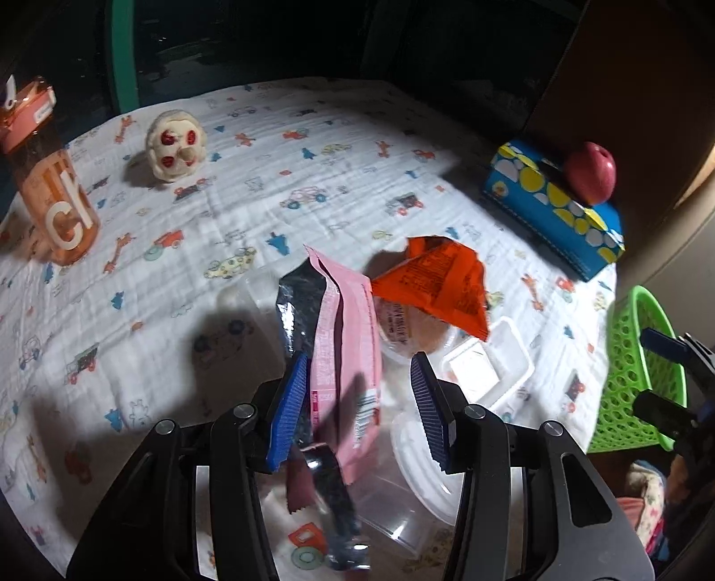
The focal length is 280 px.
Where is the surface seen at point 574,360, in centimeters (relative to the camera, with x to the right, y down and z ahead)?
(23.6, 7.8, 22.9)

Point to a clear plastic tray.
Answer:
[487, 367]

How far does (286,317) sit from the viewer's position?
4.81 inches

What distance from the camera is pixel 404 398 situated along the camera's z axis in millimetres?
186

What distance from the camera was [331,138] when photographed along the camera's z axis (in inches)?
14.50

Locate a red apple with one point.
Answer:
(590, 172)

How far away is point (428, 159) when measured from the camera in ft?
1.271

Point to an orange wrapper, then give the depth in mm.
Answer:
(440, 282), 180 mm

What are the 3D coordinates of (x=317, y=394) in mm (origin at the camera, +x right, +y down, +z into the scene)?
(-18, 44, 110)

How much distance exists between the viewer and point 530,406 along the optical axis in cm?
19.7

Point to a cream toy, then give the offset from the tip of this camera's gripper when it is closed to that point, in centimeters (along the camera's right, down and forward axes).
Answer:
(177,145), offset (-20.2, -19.4, 9.4)

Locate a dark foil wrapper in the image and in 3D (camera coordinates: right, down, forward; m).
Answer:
(300, 309), at (-0.027, 0.009, 0.123)

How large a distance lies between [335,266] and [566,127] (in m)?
0.484

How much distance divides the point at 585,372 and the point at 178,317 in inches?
16.01

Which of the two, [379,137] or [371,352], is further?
[379,137]

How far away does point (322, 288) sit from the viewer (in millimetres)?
126

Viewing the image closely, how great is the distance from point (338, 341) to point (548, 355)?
0.767 ft

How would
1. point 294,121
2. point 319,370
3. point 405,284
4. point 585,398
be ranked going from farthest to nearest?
1. point 294,121
2. point 585,398
3. point 405,284
4. point 319,370

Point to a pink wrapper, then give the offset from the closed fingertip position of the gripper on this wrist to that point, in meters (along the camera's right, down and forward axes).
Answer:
(346, 331), offset (-0.006, -0.016, -0.006)

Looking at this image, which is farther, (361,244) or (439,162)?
(439,162)

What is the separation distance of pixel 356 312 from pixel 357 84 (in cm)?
63.8

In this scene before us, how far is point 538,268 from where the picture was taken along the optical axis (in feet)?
0.985

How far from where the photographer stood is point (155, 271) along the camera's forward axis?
20.1 cm
